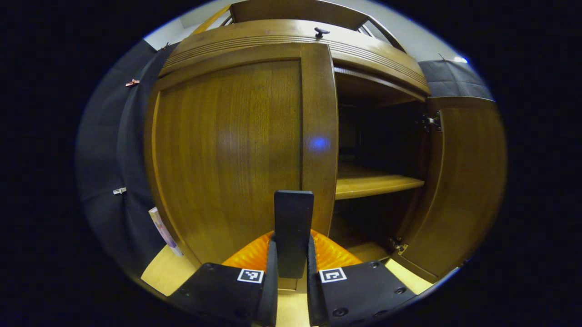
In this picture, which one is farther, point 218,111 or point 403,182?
point 403,182

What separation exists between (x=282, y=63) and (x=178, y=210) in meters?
0.275

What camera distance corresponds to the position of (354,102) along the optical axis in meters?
0.418

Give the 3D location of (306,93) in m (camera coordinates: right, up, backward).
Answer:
(0.016, 0.079, -0.122)

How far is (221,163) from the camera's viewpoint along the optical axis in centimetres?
15.2

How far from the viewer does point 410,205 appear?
0.845 feet

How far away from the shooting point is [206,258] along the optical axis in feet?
0.671

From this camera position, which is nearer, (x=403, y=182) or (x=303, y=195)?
(x=303, y=195)

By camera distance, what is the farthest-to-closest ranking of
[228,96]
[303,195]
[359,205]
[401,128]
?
[359,205], [401,128], [228,96], [303,195]

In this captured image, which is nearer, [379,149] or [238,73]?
[238,73]

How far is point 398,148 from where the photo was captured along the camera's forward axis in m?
0.313

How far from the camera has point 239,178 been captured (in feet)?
0.505

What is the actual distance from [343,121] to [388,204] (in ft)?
1.246

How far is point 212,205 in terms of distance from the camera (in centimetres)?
17.0

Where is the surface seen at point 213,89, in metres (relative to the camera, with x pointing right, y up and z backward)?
(-0.091, 0.104, -0.134)

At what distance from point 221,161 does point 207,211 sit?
91 mm

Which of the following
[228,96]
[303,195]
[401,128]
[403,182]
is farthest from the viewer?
[401,128]

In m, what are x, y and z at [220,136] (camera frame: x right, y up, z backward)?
(-0.076, 0.038, -0.144)

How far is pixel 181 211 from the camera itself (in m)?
0.175

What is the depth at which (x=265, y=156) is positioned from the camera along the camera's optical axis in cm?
14.4

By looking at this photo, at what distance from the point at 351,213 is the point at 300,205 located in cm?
57.5

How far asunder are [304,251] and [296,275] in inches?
2.00

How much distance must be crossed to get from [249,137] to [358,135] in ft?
1.653
